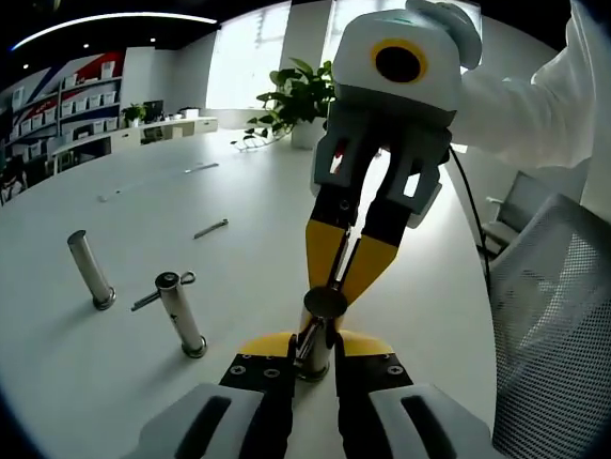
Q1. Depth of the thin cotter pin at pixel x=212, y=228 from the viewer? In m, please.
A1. 0.25

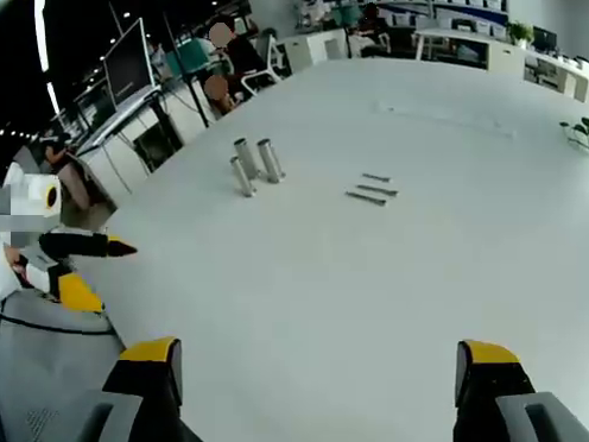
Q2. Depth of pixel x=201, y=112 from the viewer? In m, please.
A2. 1.79

